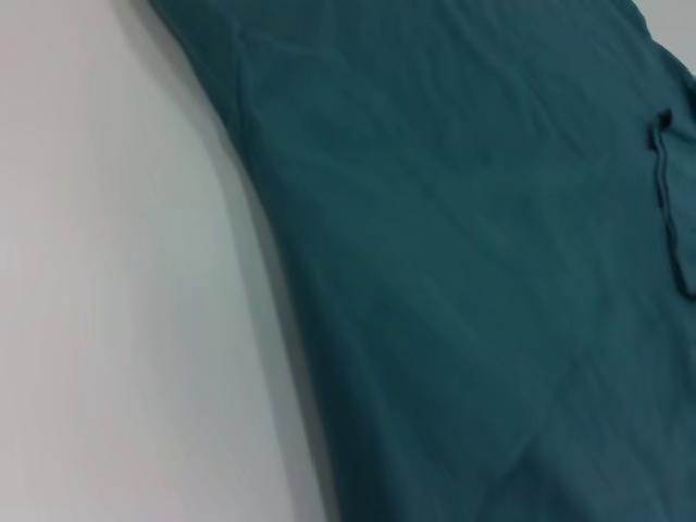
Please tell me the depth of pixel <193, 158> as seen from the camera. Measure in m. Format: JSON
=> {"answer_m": 0.254}
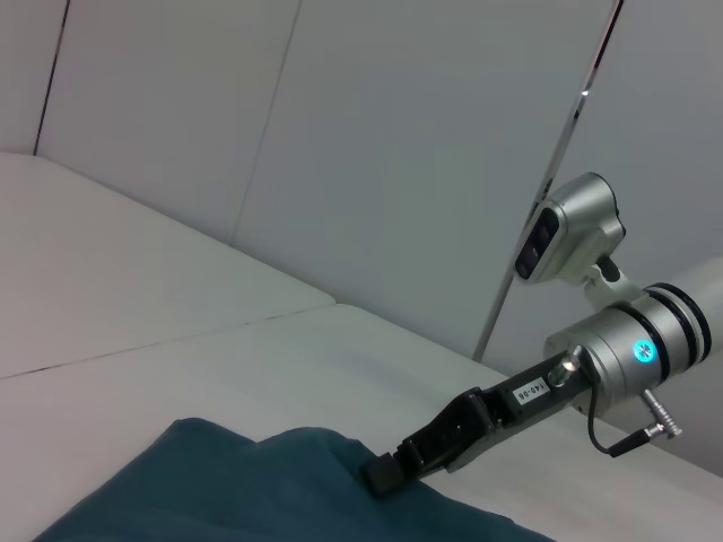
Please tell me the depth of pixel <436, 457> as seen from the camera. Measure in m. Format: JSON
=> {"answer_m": 0.433}
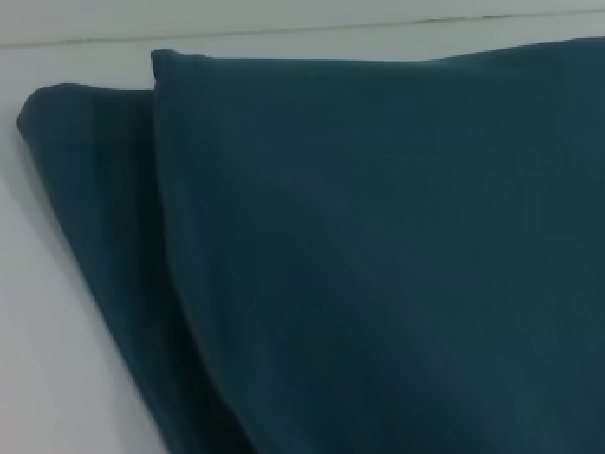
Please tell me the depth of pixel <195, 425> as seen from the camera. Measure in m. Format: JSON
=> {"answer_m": 0.244}
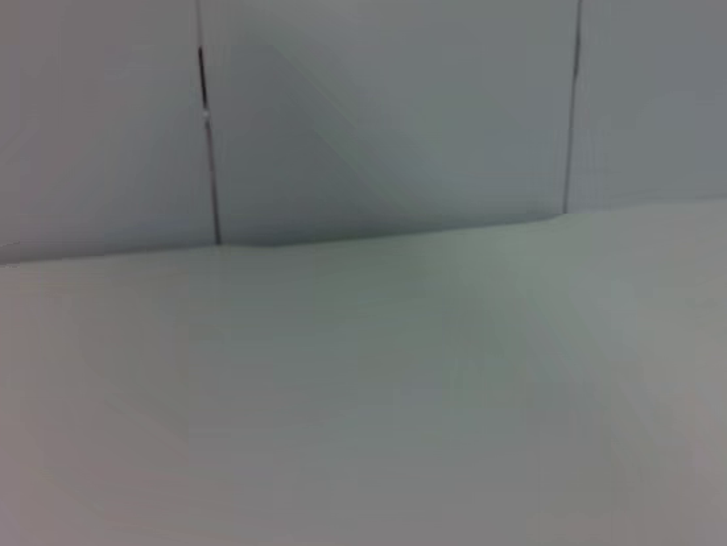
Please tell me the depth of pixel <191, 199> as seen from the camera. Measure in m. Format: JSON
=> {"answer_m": 0.817}
